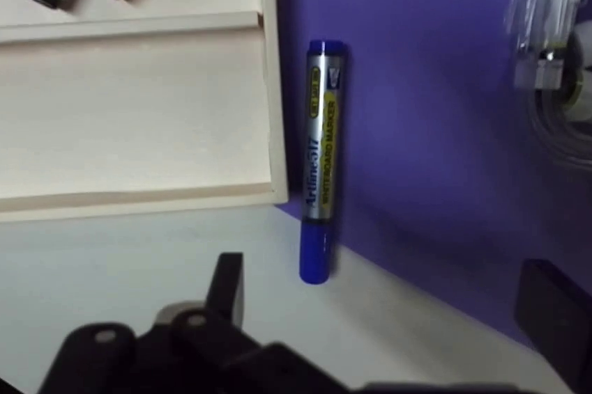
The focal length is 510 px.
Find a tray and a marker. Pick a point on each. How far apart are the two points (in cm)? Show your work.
Tray: at (104, 120), depth ~ 26.9 cm
Marker: at (322, 159), depth ~ 26.7 cm
Gap in the image plane ~ 11.7 cm
Depth gap = 26.9 - 26.7 = 0.2 cm
Straight-line distance = sqrt(gap in the image plane**2 + depth gap**2) = sqrt(11.7**2 + 0.2**2) = 11.7 cm
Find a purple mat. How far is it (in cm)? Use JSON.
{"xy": [424, 138], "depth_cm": 27.7}
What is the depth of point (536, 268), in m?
0.15
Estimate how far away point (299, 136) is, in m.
0.28
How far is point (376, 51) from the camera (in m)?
0.27
